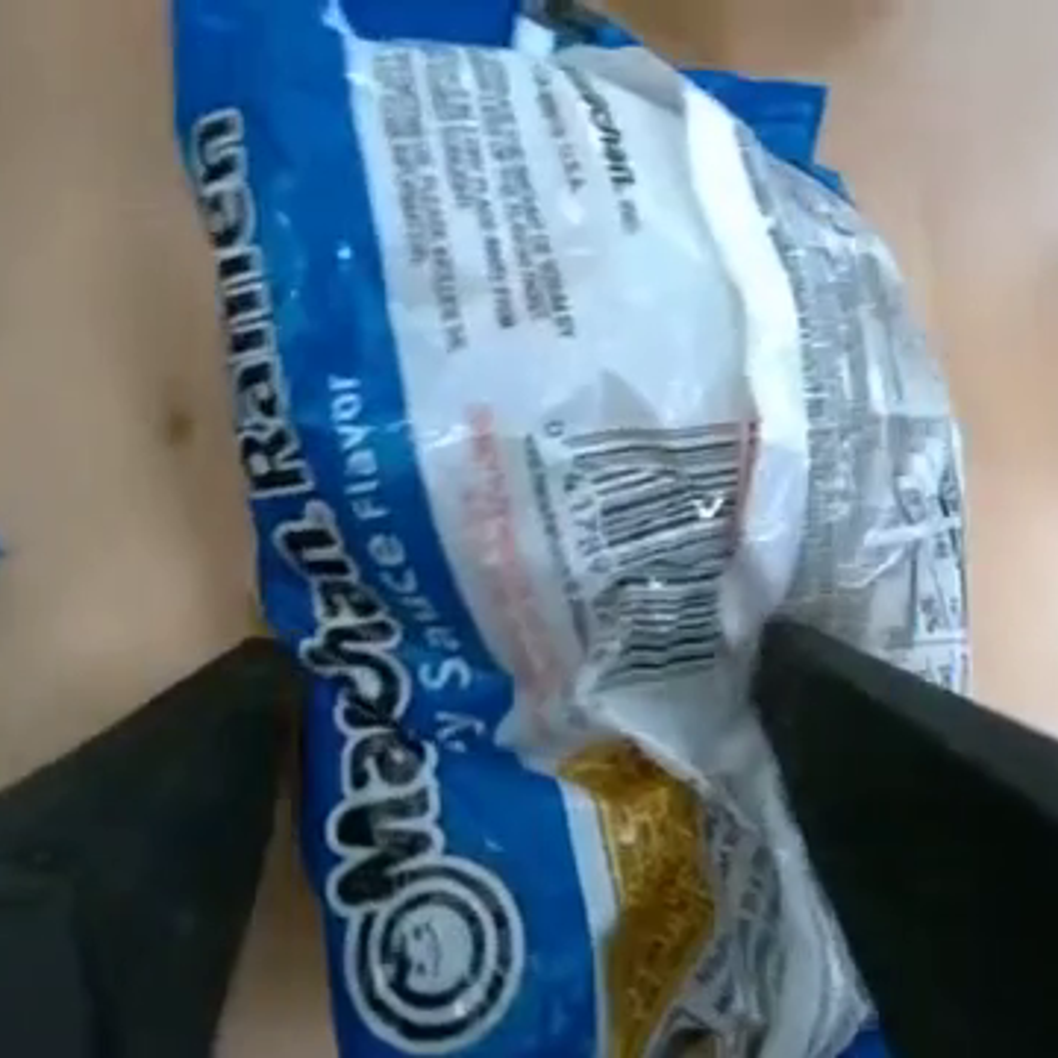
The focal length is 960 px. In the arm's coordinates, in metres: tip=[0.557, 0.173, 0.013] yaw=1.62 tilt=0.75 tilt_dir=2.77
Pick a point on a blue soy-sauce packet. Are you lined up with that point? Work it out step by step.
Blue soy-sauce packet: pixel (668, 501)
Spot straight below the gripper: (527, 693)
Error right in the image ≈ 0.003 m
Error up in the image ≈ 0.014 m
Image right, in the arm's axes = (cos(yaw), sin(yaw)) = (cos(1.62), sin(1.62)) = (-0.049, 0.999)
Image up, in the arm's axes = (-sin(yaw), cos(yaw)) = (-0.999, -0.049)
Move = error right × image right + error up × image up = 0.003 × (-0.049, 0.999) + 0.014 × (-0.999, -0.049) = (-0.014, 0.002) m
Goal = tip + move = (0.557, 0.173) + (-0.014, 0.002) = (0.543, 0.175) m
Distance to move = √((-0.014)² + 0.002²) = 0.014 m
Lined up (within 0.02 m)? 0.014 < 0.02, so yes
